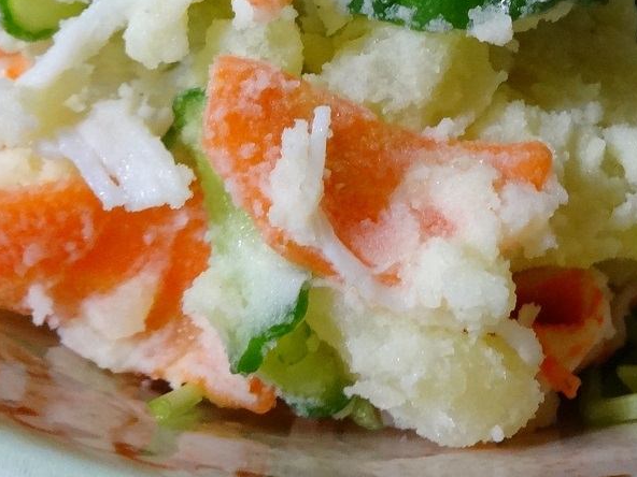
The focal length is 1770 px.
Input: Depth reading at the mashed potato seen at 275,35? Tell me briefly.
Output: 17.3 centimetres or so.
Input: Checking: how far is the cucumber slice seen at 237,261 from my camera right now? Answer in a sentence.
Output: Its depth is about 17.0 centimetres.
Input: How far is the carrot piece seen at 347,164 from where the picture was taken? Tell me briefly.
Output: Somewhere near 16.6 centimetres.
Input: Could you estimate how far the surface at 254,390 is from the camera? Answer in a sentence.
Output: I'd say 17.4 centimetres.
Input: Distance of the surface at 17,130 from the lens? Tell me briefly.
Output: Close to 17.4 centimetres.
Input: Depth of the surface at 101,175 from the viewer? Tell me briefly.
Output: Roughly 17.2 centimetres from the viewpoint.
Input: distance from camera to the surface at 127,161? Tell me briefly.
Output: Somewhere near 17.2 centimetres.
